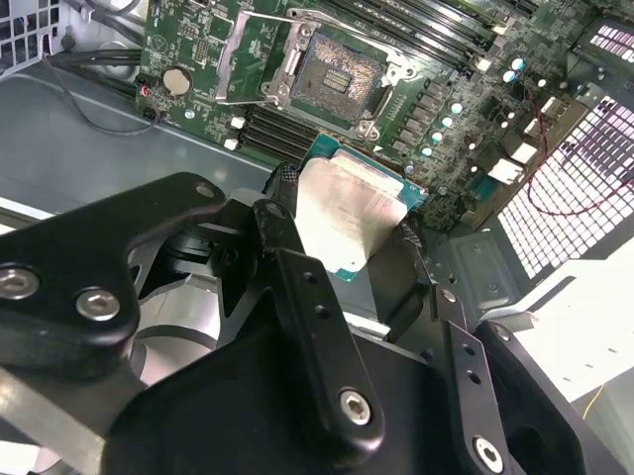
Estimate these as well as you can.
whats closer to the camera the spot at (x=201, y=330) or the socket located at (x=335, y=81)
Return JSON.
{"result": "socket located at (x=335, y=81)"}
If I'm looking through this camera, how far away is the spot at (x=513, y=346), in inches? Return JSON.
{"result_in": 4.1}
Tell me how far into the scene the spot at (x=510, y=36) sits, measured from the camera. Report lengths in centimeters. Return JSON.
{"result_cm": 27.3}
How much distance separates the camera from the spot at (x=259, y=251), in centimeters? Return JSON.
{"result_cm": 9.7}
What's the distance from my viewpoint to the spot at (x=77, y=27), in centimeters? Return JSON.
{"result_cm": 30.2}
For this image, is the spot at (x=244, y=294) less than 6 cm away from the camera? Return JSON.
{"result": false}
